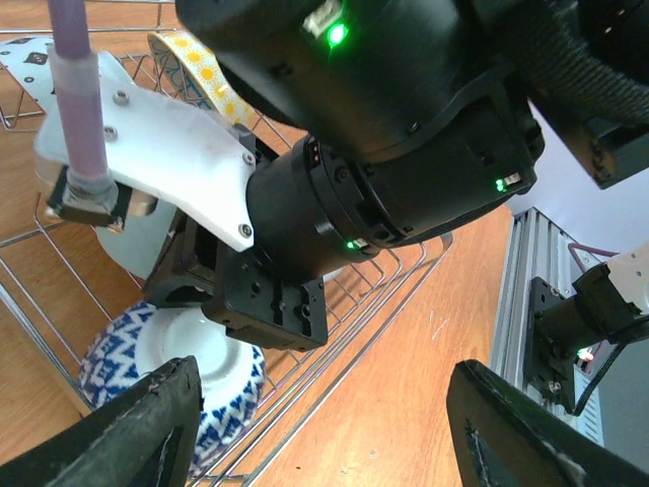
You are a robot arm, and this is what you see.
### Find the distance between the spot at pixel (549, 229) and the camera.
roughly 74.2 cm

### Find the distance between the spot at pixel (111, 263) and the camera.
roughly 31.5 cm

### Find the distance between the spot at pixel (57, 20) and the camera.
roughly 8.6 cm

